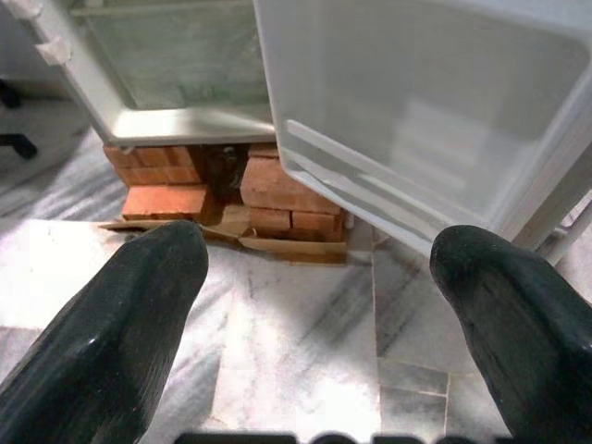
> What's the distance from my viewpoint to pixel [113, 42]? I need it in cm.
about 69.7 centimeters
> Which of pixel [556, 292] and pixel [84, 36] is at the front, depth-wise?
pixel [556, 292]
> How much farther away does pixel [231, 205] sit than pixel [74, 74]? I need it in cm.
about 28.9 centimeters
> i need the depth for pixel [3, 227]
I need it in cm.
about 98.9 centimeters
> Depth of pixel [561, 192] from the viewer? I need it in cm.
about 35.6 centimeters
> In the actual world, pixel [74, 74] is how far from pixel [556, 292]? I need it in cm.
about 79.8 centimeters
